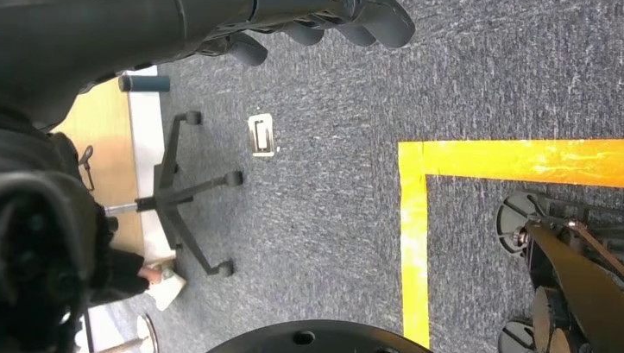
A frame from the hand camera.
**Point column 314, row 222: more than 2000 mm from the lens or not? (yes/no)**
No

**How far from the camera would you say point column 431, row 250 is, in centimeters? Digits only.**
81.6

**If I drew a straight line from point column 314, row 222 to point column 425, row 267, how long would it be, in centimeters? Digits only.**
36.9

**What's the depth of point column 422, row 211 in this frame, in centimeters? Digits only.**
81.6

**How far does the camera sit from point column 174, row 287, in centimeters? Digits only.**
211.7

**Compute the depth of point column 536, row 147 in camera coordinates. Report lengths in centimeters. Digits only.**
62.9

